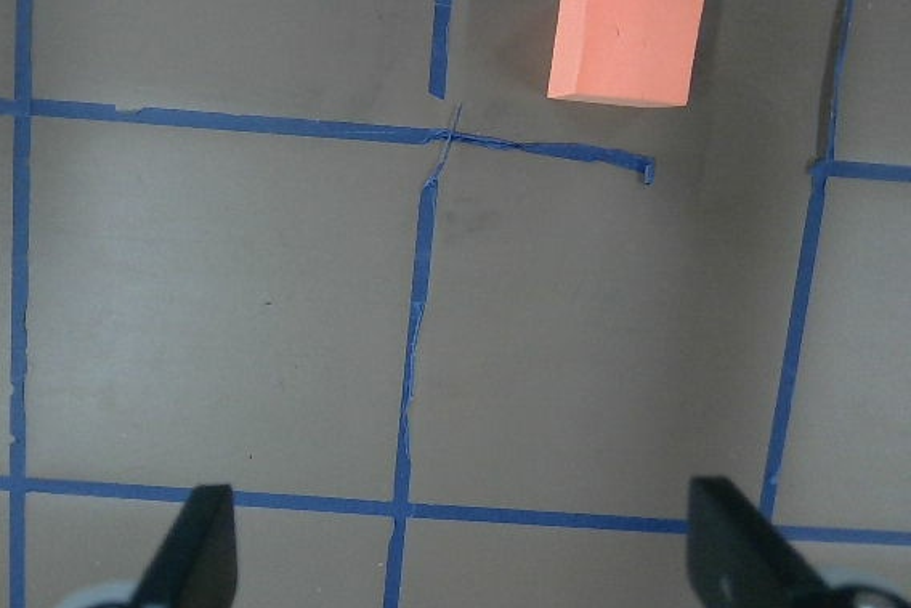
The move that takes the tool tip to the orange block at (627, 34), in its own frame, is 0.102 meters right, 0.134 meters up and 0.236 meters forward.
